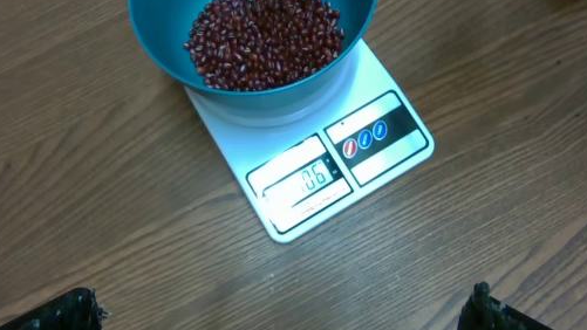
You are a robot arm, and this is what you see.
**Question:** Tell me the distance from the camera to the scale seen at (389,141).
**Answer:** 30.9 cm

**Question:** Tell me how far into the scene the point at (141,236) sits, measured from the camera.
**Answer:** 31.4 cm

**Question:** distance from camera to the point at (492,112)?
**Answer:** 33.1 cm

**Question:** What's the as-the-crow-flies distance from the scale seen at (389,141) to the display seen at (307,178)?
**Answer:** 7.3 cm

